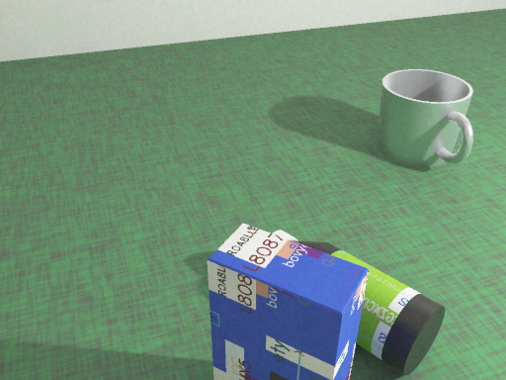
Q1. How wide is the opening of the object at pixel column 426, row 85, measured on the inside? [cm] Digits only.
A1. 8.1

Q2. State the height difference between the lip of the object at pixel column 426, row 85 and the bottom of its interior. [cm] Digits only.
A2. 6.9

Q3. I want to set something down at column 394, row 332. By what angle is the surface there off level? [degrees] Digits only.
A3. 54

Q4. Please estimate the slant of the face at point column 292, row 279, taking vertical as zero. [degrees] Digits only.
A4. 90

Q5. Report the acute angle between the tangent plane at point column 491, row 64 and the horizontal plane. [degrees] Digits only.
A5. 0

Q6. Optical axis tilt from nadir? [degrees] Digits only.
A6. 56

